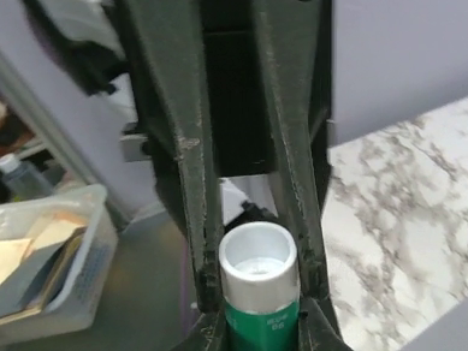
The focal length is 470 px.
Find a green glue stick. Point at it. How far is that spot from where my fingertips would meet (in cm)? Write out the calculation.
Where the fingertips would meet: pixel (267, 307), depth ≈ 14.9 cm
Green glue stick: pixel (258, 251), depth ≈ 11.0 cm
Ahead = object depth - fingertip depth = 11.0 - 14.9 = -3.9 cm
Right of the fingertips ≈ -0.1 cm
Down from the fingertips ≈ -1.8 cm
Straight-line distance = √(ahead² + right² + down²) = √((-3.9)² + (-0.1)² + (-1.8)²) = 4.3 cm
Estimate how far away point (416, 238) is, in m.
0.649
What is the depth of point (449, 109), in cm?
80.4
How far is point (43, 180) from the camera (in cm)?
87.3
